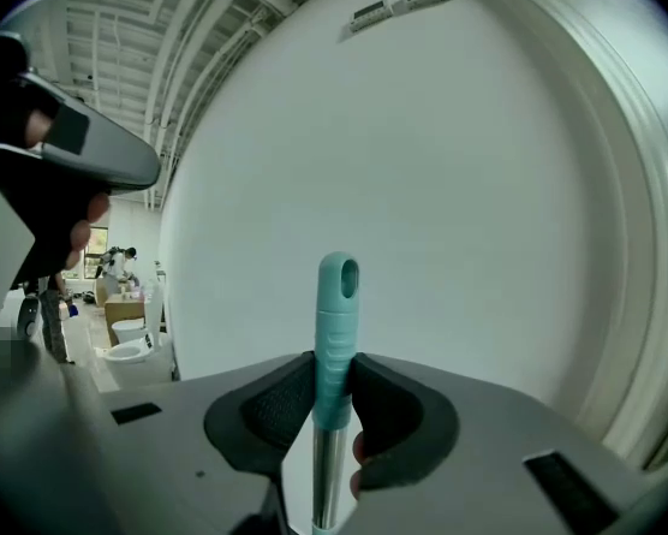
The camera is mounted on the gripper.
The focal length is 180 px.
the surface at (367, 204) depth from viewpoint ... 7.0 in
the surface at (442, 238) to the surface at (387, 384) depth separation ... 2.6 in
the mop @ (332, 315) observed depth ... 3.8 in
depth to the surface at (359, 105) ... 7.1 in
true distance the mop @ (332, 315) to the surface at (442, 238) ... 4.4 in
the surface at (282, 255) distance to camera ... 10.2 in
